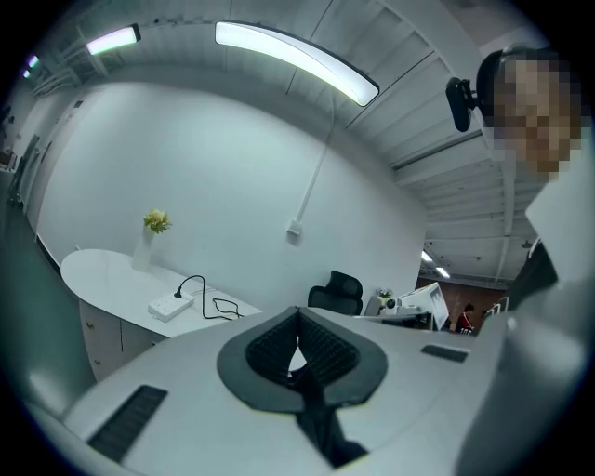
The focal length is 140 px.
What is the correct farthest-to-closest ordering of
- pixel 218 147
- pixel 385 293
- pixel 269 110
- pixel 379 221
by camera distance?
pixel 379 221, pixel 385 293, pixel 269 110, pixel 218 147

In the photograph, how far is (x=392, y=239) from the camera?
142.8 cm

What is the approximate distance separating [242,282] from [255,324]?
0.926 m

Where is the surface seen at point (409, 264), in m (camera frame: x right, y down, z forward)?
(1.502, 0.353, 1.557)

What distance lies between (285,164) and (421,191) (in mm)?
2034

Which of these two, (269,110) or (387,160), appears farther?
(387,160)

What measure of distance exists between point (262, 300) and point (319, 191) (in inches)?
37.89

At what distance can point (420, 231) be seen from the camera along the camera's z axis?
169.0 cm

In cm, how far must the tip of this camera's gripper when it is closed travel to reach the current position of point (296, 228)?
90.1

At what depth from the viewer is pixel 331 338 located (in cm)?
7.1

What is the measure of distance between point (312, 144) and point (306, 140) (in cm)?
6.7

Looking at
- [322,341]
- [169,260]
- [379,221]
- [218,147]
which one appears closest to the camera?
[322,341]

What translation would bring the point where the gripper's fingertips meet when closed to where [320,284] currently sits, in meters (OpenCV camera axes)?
(0.184, 0.328, 0.987)

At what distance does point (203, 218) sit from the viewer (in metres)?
0.835

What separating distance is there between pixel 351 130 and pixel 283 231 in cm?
137.6

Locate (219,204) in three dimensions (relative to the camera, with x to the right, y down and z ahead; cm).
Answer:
(-52.2, -23.2, 87.4)

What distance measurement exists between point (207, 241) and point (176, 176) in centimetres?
53.9

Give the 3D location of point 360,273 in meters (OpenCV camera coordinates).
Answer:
(0.605, 0.340, 1.244)

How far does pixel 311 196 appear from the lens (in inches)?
43.28

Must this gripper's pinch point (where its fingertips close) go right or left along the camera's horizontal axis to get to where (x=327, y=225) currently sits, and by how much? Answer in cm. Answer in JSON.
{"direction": "right", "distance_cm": 24.9}

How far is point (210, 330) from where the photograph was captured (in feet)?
0.215

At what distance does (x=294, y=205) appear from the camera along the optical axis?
1048 millimetres

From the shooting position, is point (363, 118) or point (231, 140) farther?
point (363, 118)

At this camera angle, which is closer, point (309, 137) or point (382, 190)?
point (309, 137)

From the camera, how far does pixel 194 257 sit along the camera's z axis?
0.806 m

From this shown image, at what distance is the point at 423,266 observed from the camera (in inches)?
132.67

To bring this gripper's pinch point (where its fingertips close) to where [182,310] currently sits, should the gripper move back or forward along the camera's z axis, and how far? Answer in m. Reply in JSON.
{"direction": "forward", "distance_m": 0.336}
